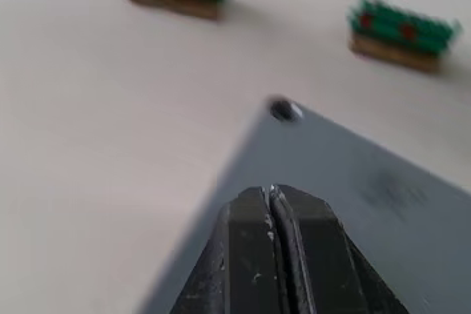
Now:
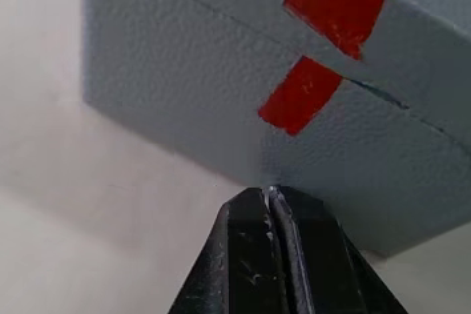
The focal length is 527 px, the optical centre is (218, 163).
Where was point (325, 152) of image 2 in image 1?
out of view
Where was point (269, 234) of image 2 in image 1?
on the gripper
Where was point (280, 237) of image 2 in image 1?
on the gripper
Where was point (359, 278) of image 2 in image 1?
on the gripper
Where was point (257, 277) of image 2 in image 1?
on the gripper
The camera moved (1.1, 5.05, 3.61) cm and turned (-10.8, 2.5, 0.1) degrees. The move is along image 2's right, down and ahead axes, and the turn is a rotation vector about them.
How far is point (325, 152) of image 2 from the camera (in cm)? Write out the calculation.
Same point in image 1: out of view, so can't triangulate
Depth ≈ 7.9 cm
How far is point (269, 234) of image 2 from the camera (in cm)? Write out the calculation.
Same point in image 1: it moves with the camera, so can't triangulate
Depth ≈ 8.2 cm
